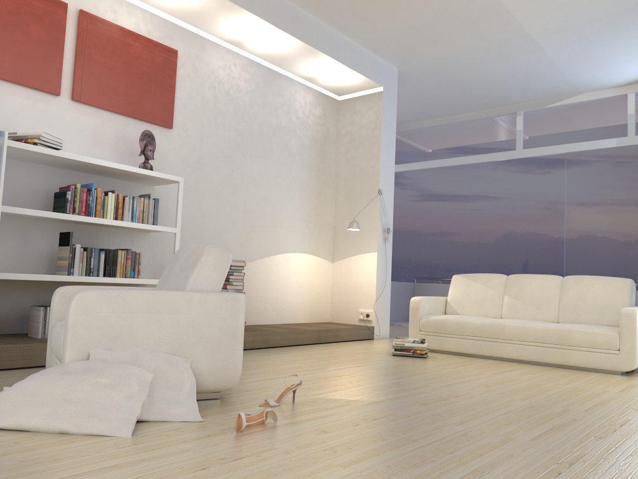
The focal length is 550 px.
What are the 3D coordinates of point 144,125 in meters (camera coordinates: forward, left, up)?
(5.23, 1.65, 1.08)

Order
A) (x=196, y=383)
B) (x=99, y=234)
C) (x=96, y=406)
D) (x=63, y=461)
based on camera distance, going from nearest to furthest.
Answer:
1. (x=63, y=461)
2. (x=96, y=406)
3. (x=196, y=383)
4. (x=99, y=234)

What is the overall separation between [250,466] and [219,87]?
15.6ft

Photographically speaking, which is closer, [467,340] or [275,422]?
[275,422]

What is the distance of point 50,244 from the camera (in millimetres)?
4529

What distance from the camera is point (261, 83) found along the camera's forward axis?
21.1 ft

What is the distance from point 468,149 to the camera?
1401cm

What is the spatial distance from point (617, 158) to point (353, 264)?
13.1 ft

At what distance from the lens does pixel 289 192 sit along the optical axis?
677cm

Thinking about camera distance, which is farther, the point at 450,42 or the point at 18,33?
the point at 450,42

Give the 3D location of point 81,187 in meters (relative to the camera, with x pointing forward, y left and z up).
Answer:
(4.51, 1.93, 0.42)

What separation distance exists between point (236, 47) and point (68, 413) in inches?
190

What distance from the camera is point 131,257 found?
15.2ft

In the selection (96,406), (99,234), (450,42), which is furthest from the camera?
(450,42)

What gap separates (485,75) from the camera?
7.53 meters

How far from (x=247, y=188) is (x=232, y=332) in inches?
136

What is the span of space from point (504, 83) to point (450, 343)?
13.5 feet

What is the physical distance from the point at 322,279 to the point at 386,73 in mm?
2822

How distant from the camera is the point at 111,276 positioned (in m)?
4.52

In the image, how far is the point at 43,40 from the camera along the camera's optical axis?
4.47 metres

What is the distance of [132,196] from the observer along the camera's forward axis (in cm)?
468

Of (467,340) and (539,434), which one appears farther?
(467,340)

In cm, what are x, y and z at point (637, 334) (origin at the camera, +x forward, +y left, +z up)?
(458, -264, -79)
